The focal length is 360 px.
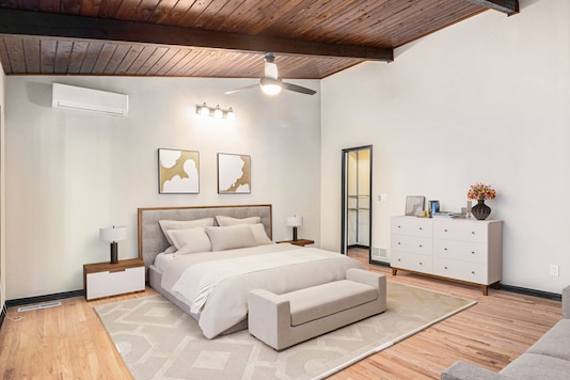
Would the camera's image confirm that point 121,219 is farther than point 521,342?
Yes

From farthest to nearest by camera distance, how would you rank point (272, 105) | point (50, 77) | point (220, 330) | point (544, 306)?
point (272, 105), point (50, 77), point (544, 306), point (220, 330)

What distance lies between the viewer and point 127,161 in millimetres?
5015

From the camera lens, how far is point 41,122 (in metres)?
4.43

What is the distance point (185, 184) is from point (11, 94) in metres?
2.20

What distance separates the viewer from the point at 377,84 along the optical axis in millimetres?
6061

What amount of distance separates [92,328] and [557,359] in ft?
12.2

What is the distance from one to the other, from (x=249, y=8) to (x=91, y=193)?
3051mm

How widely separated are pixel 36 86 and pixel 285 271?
361 centimetres

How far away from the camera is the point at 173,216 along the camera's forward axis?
17.3 ft

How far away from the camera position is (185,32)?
371 cm

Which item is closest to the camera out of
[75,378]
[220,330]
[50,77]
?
[75,378]

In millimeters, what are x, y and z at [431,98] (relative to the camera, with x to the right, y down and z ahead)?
(2176, -1347, 5266)

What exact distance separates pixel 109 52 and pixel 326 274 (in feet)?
10.8

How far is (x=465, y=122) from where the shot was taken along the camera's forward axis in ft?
15.9

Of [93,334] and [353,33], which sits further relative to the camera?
[353,33]

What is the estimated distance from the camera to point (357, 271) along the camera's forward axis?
3823 millimetres

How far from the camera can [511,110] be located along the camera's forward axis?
438 cm

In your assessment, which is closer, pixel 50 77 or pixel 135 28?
pixel 135 28

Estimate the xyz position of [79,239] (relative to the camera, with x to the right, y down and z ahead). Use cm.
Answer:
(-256, 63, 467)

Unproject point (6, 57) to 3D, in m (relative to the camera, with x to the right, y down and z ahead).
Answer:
(-2.72, -1.30, 3.76)

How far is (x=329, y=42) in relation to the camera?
4727 mm

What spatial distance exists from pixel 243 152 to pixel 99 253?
258 cm
